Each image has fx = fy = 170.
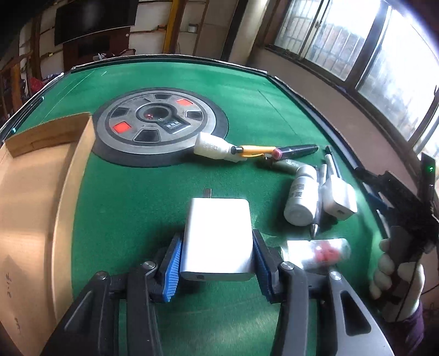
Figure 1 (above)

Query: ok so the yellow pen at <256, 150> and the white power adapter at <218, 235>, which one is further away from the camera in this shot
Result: The yellow pen.
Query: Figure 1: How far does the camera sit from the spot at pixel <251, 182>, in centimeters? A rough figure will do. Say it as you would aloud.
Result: Nineteen centimetres.
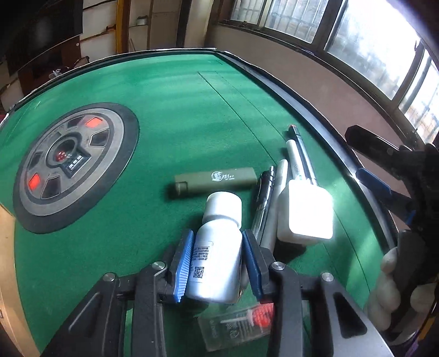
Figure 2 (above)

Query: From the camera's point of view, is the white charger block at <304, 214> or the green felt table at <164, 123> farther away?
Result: The green felt table.
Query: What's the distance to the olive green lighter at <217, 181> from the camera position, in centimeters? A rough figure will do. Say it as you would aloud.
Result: Sixteen centimetres.
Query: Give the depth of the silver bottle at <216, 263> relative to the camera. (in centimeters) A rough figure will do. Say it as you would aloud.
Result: Nine centimetres.
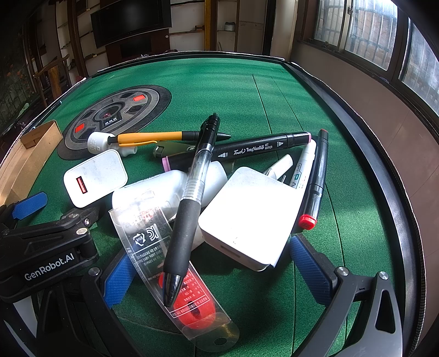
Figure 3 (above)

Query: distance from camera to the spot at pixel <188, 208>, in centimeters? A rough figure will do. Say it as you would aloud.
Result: Eight centimetres.
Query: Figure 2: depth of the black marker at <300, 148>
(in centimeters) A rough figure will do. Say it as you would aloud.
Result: Twenty-one centimetres.
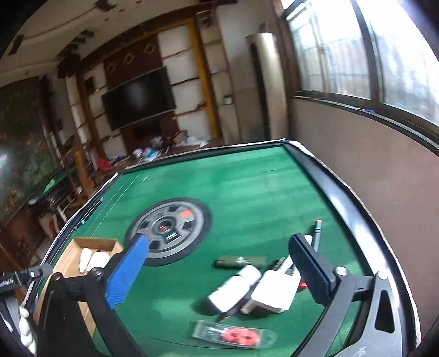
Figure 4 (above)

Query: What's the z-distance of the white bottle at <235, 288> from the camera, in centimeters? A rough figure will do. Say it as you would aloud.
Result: Twenty centimetres.
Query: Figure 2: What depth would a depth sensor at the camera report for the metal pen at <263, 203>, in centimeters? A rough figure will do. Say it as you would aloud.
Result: Fifteen centimetres.
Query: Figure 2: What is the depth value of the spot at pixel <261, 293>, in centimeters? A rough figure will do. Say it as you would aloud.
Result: Six centimetres.
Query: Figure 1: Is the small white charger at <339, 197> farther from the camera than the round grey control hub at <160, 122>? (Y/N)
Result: N.
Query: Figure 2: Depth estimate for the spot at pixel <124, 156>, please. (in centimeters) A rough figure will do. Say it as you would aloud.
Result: Seventeen centimetres.
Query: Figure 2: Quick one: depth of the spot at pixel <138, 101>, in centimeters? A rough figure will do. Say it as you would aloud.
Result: Twenty-three centimetres.
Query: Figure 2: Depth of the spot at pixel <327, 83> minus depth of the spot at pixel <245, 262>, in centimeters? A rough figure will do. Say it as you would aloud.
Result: Fifty-nine centimetres.
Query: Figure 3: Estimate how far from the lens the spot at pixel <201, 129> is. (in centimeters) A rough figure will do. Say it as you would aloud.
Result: Thirteen centimetres.
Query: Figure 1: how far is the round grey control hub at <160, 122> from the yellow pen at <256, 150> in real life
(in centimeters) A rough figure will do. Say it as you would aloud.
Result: Fourteen centimetres.
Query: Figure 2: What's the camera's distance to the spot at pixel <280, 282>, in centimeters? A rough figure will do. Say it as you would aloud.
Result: Seven centimetres.
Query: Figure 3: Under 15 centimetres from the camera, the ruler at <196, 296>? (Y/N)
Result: Y.
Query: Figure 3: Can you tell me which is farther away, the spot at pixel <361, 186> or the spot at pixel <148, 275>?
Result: The spot at pixel <361, 186>.
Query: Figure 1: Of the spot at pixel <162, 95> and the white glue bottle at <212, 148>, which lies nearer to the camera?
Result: The white glue bottle at <212, 148>.
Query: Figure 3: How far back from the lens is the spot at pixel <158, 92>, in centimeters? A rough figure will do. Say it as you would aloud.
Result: Twenty-five centimetres.
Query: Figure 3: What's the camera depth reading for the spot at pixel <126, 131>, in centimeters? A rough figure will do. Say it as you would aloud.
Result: Eighteen centimetres.
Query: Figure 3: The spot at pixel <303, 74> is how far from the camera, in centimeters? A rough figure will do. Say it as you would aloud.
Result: Thirty-six centimetres.
